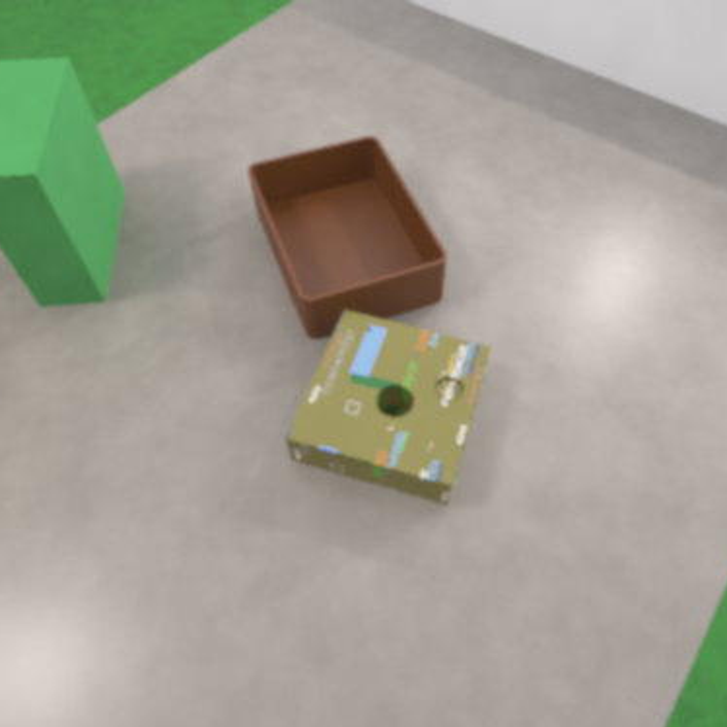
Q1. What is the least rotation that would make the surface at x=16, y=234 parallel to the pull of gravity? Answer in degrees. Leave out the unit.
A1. 0

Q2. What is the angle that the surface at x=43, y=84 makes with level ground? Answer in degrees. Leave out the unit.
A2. 0

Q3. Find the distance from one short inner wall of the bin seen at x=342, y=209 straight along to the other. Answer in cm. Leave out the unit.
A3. 21.1

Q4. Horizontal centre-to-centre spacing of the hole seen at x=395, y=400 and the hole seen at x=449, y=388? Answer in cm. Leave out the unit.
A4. 5.2

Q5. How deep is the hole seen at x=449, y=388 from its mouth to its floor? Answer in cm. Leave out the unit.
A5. 0.7

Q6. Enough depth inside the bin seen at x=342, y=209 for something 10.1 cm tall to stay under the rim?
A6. nope

